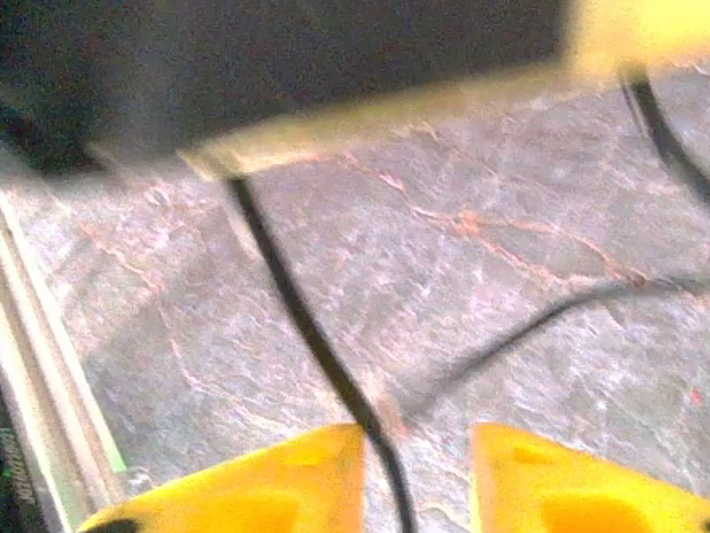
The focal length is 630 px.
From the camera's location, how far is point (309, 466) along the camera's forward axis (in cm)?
7.9

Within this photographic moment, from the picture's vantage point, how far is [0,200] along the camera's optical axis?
42.9 centimetres

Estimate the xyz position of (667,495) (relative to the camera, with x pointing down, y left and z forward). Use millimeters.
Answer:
(25, -34, 68)

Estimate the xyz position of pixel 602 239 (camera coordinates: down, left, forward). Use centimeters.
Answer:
(-1.0, -8.8, 21.6)

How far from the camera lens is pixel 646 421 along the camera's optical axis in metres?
0.19

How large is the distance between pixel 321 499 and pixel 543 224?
0.18 metres

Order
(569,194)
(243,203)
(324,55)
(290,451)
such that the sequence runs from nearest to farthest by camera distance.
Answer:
(324,55) → (290,451) → (569,194) → (243,203)

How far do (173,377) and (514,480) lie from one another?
25.3cm

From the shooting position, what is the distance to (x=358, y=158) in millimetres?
284

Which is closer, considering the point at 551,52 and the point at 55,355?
the point at 551,52

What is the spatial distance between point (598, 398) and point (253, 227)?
0.573ft

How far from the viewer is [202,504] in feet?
0.24

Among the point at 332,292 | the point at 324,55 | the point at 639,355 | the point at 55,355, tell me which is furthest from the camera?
the point at 55,355

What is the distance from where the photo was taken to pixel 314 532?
65 millimetres

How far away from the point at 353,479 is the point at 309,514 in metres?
0.01

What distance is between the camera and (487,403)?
22.2 cm

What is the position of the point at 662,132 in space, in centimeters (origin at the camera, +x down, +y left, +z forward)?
(-4.8, -11.1, 21.5)

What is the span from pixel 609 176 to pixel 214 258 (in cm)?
18.6

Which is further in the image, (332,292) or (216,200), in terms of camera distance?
(216,200)

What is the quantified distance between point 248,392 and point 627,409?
15.5 cm

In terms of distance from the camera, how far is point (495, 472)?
0.248 feet

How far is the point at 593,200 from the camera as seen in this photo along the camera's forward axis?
222 mm

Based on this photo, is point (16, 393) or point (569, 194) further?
point (16, 393)
